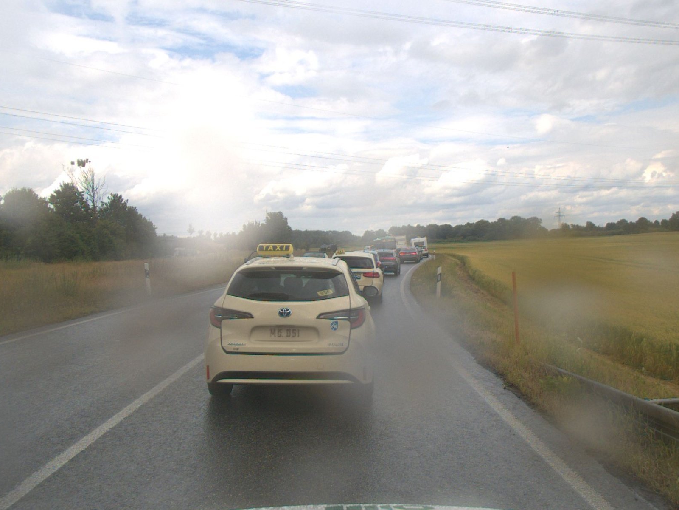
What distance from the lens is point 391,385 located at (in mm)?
7859

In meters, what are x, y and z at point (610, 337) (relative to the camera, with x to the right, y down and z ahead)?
(6.49, 1.88, 16.37)

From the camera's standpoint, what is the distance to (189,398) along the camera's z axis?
7145mm

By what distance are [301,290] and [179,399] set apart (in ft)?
6.45

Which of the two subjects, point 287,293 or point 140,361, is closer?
point 287,293

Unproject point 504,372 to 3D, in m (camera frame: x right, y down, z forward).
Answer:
(2.09, 1.41, 8.66)

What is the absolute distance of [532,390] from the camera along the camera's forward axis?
7.37 meters

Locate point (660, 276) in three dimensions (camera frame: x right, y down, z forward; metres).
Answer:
(18.39, 1.18, 39.16)

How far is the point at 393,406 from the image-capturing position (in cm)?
647

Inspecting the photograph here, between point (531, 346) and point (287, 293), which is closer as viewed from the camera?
point (287, 293)

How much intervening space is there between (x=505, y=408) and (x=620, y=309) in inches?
641

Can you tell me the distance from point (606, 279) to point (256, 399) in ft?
109

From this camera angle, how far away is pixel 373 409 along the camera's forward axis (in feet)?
21.4

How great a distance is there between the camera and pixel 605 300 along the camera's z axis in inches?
983

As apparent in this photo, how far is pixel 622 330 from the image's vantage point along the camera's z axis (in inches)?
616

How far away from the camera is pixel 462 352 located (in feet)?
34.7

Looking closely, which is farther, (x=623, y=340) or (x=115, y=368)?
(x=623, y=340)

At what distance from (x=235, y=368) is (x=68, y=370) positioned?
3739 millimetres

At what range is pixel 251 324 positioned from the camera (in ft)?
20.7

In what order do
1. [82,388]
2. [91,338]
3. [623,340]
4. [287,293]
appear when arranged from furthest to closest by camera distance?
[623,340]
[91,338]
[82,388]
[287,293]

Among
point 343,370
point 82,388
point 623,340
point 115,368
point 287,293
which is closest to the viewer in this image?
point 343,370

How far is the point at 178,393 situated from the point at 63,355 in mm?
3717

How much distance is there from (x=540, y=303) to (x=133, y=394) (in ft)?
61.1
